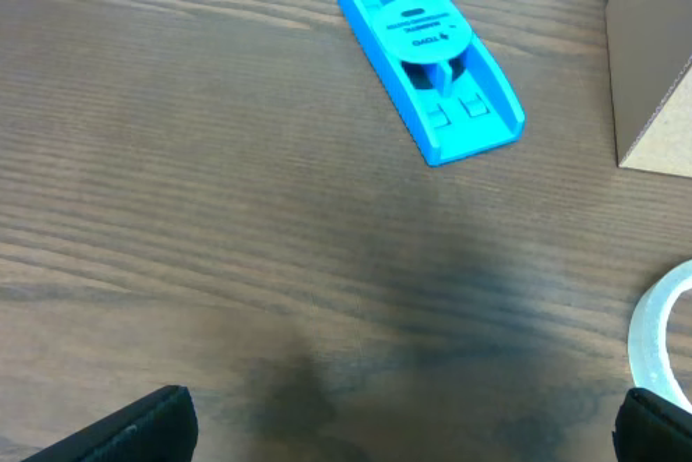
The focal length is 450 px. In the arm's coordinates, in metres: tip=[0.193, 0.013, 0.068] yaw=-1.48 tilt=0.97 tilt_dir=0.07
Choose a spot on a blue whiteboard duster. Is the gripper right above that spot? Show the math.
Blue whiteboard duster: pixel (431, 60)
Spot straight below the gripper: (391, 450)
Gap right in the image ≈ 0.015 m
Gap up in the image ≈ 0.177 m
Image right, in the arm's axes = (cos(yaw), sin(yaw)) = (cos(-1.48), sin(-1.48)) = (0.091, -0.996)
Image up, in the arm's axes = (-sin(yaw), cos(yaw)) = (0.996, 0.091)
Move = gap right × image right + gap up × image up = 0.015 × (0.091, -0.996) + 0.177 × (0.996, 0.091) = (0.178, 0.001) m
Goal = tip + move = (0.193, 0.013) + (0.178, 0.001) = (0.371, 0.014) m
Distance to move = √(0.178² + 0.001²) = 0.178 m
Lined up (within 0.02 m)? 0.178 ≥ 0.02, so no
